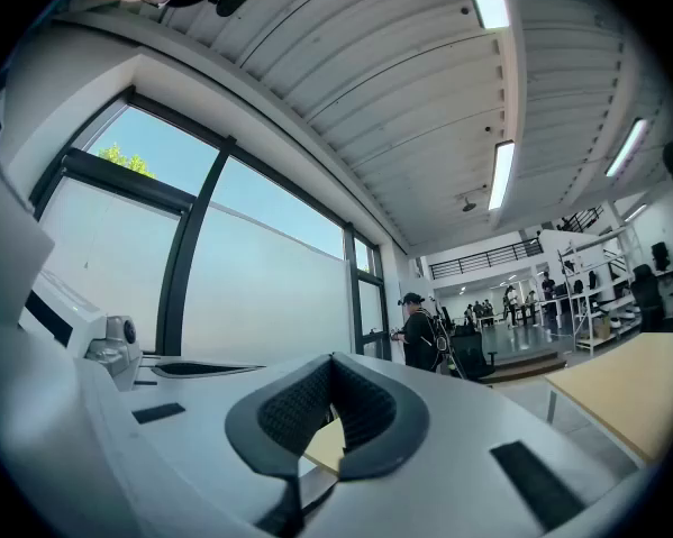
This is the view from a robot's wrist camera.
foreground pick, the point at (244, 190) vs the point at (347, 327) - The point at (244, 190).
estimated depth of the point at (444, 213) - 2.54 metres.
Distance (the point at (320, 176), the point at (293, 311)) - 1.25 metres.
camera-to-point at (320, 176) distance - 1.50 metres.
